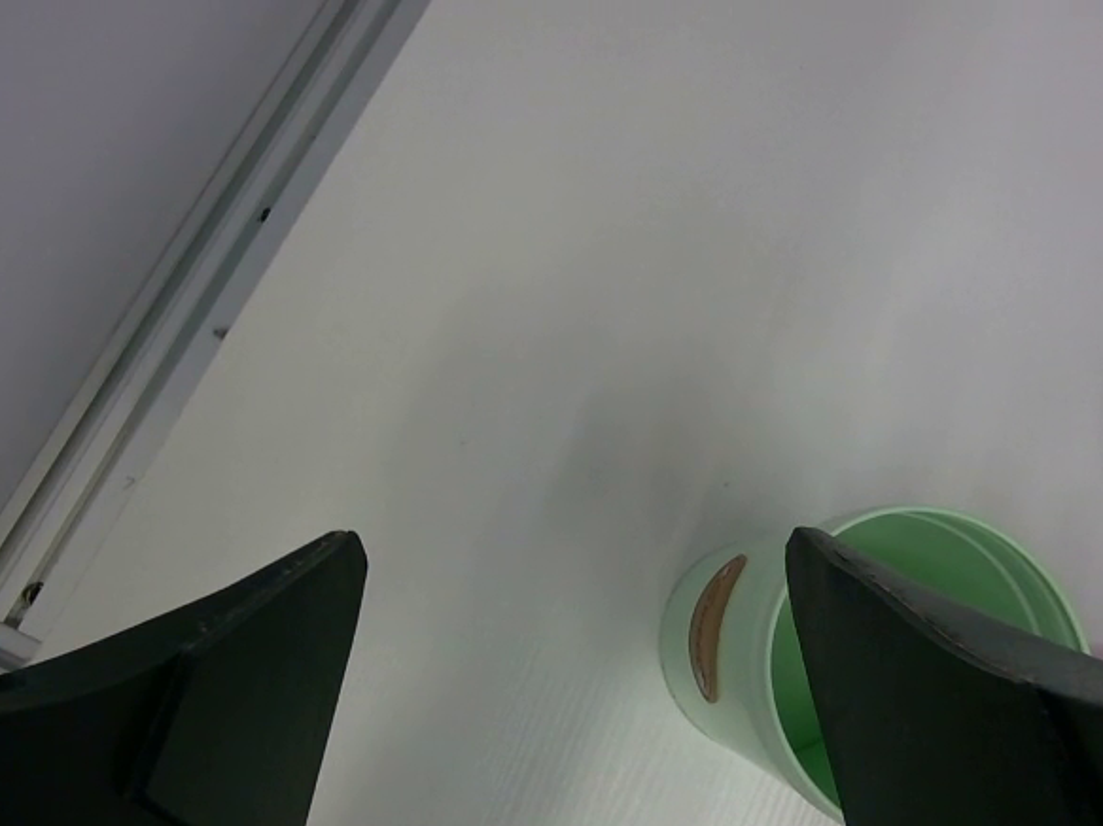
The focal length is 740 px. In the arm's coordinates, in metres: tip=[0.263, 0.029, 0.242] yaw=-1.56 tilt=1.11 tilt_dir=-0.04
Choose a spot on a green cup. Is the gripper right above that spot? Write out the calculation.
Green cup: pixel (729, 637)
Where the gripper would land: (528, 601)
Gap right in the picture: about 0.066 m
Gap up in the picture: about -0.017 m
Picture right, in the arm's axes = (cos(yaw), sin(yaw)) = (cos(-1.56), sin(-1.56)) = (0.011, -1.000)
Picture up, in the arm's axes = (-sin(yaw), cos(yaw)) = (1.000, 0.011)
Move = gap right * picture right + gap up * picture up = 0.066 * (0.011, -1.000) + (-0.017) * (1.000, 0.011) = (-0.016, -0.066) m
New position = tip + move = (0.263, 0.029) + (-0.016, -0.066) = (0.247, -0.037) m
Length of the move = sqrt((-0.016)^2 + (-0.066)^2) = 0.068 m
Lined up (within 0.02 m)? 0.068 >= 0.02, so no
